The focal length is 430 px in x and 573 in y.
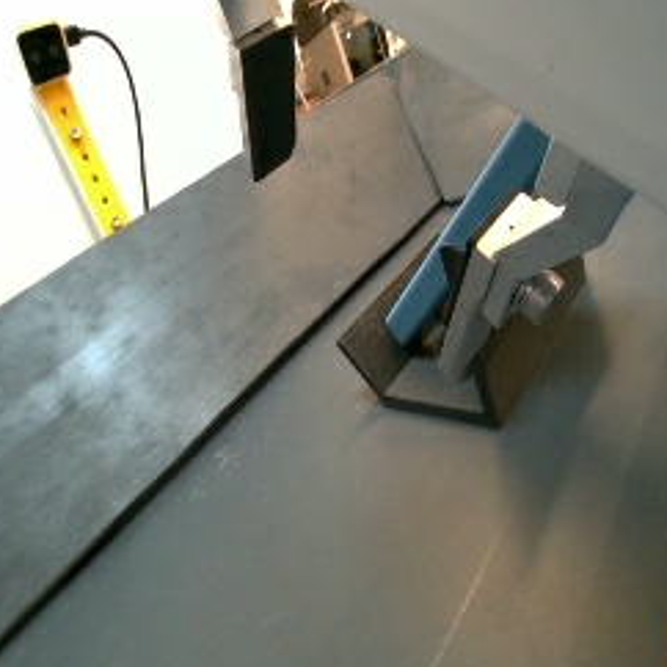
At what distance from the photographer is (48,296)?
1.270 feet

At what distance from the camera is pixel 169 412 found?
35.5cm

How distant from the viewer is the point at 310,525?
0.743 ft

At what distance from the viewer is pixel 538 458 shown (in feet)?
0.62

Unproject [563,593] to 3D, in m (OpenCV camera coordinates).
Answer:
(0.076, 0.065, 0.144)

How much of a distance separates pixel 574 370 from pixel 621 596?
10.1 centimetres

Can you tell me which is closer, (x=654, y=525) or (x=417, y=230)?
(x=654, y=525)

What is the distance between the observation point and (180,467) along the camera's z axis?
0.35m

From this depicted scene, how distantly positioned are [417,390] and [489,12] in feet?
0.62

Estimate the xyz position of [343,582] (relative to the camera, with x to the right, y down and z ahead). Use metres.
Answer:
(0.004, 0.082, 0.189)

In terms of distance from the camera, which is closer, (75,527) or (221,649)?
(221,649)

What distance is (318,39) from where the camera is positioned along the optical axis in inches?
107.40

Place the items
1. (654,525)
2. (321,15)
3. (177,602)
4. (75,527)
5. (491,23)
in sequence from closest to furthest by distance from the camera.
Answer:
(491,23)
(654,525)
(177,602)
(75,527)
(321,15)

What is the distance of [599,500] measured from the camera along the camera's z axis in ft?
0.53

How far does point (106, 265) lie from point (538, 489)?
39.7 cm

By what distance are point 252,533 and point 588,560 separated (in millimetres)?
166

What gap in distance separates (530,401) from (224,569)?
6.81 inches

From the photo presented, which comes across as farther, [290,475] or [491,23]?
[290,475]

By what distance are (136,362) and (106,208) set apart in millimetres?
190

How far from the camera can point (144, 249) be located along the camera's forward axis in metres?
0.43

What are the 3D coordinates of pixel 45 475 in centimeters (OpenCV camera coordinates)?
(-21.6, 8.0, 31.8)

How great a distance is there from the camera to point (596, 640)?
13.0cm

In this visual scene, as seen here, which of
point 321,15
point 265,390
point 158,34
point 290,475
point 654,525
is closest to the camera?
point 654,525
